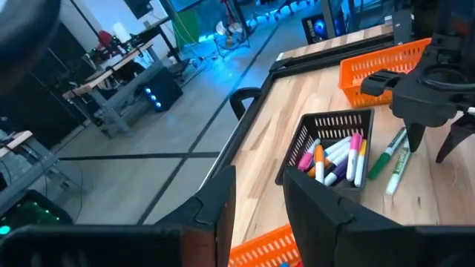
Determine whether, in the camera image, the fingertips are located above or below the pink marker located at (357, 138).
below
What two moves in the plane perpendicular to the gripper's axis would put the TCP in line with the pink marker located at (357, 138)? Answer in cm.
right 16.7 centimetres, then down 7.1 centimetres
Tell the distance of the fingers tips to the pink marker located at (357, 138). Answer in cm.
30.3 centimetres
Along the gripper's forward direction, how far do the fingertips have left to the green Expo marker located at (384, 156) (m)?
0.210 metres
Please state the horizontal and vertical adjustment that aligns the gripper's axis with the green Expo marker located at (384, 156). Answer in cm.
right 19.4 centimetres, then down 8.7 centimetres
